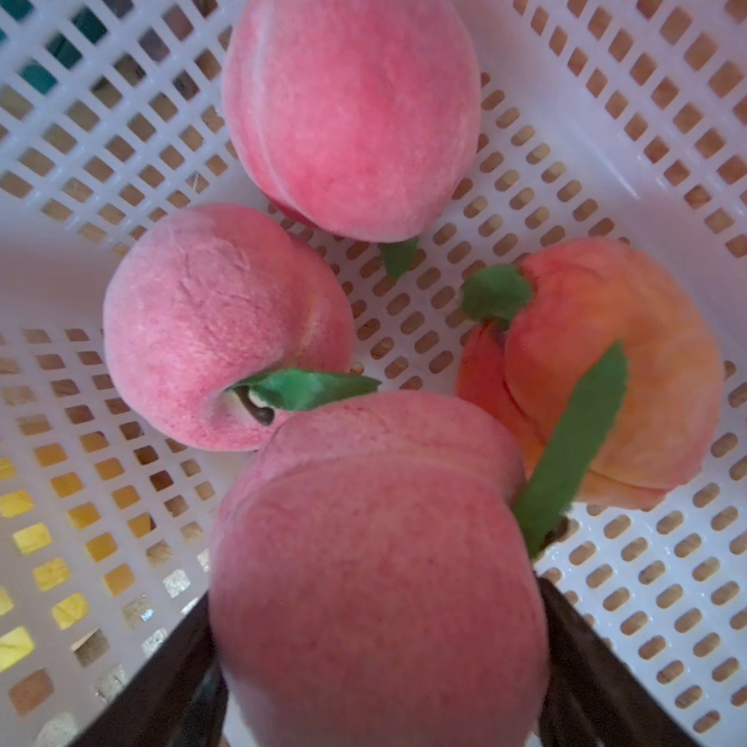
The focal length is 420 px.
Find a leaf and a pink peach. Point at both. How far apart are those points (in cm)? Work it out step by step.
Leaf: pixel (487, 307), depth ≈ 13.4 cm
Pink peach: pixel (379, 626), depth ≈ 6.8 cm
Gap across the image ≈ 6.6 cm
Depth gap = 13.4 - 6.8 = 6.6 cm
Distance = sqrt(gap across the image^2 + depth gap^2) = sqrt(6.6^2 + 6.6^2) = 9.3 cm
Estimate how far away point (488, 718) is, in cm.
6.7
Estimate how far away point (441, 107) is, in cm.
11.0
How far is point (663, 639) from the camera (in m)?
0.152
